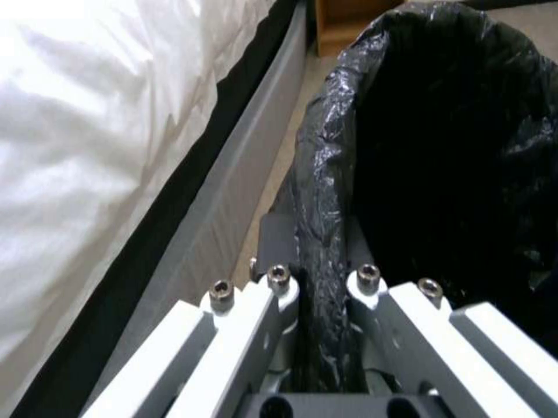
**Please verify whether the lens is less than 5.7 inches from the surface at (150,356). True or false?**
true

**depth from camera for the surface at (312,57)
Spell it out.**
fifty-six inches

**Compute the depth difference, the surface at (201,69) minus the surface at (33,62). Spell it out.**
nine inches

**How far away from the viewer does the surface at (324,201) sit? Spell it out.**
four inches

